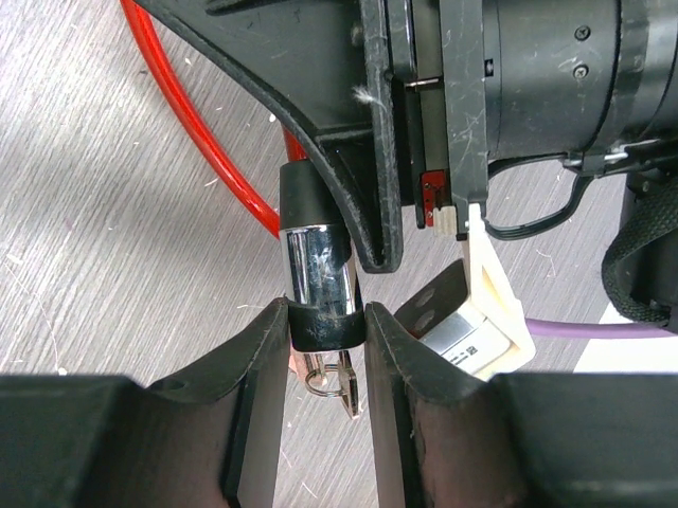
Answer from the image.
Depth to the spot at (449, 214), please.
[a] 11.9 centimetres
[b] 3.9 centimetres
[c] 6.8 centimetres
a
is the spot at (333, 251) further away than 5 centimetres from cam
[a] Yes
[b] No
a
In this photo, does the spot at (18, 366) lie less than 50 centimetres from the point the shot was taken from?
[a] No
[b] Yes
b
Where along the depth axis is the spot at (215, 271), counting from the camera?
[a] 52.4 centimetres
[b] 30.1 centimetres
b
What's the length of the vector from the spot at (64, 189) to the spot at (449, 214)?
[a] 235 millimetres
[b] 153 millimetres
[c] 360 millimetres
a
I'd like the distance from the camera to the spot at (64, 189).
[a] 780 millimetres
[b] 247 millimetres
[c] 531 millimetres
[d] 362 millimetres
b
